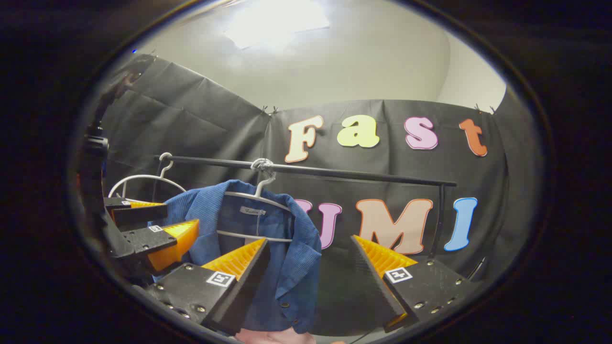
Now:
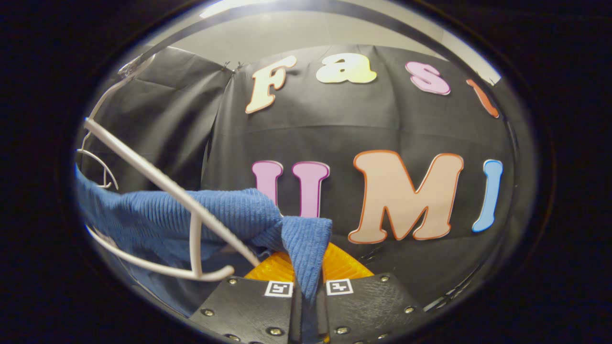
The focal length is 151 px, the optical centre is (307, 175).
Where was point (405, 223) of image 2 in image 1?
[387, 242]
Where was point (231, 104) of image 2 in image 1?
[271, 149]
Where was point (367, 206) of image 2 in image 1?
[362, 231]
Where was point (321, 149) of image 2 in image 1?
[337, 196]
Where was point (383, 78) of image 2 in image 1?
[384, 141]
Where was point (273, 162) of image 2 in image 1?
[306, 201]
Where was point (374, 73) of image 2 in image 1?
[377, 138]
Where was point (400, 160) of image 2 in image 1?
[384, 205]
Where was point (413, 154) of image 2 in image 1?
[395, 199]
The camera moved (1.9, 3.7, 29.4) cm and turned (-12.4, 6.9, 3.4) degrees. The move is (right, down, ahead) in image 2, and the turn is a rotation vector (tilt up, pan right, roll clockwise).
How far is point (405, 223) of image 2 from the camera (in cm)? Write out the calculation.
Match in image 1: (387, 242)
Lens distortion: too large to triangulate
Estimated depth ≈ 34.5 cm
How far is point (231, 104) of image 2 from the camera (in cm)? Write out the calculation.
Match in image 1: (271, 149)
Lens distortion: too large to triangulate
Estimated depth ≈ 67.7 cm
